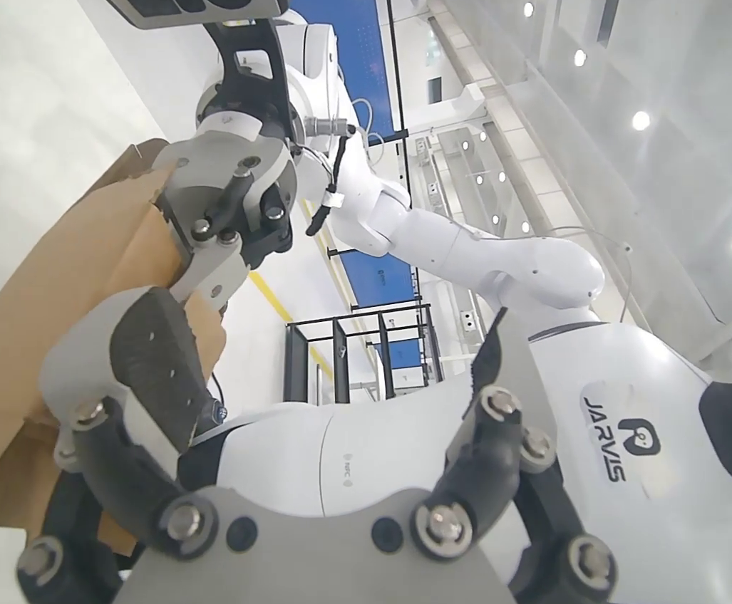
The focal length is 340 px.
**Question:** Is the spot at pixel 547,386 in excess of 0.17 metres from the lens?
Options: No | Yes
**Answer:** Yes

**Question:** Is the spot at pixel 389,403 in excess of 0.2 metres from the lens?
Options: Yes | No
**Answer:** Yes

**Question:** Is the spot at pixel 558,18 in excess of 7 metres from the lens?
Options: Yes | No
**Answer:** No

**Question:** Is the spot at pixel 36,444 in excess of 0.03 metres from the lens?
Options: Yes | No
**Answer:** Yes

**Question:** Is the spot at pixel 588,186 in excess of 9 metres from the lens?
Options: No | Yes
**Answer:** No

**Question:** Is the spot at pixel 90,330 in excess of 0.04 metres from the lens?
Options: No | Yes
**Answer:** Yes

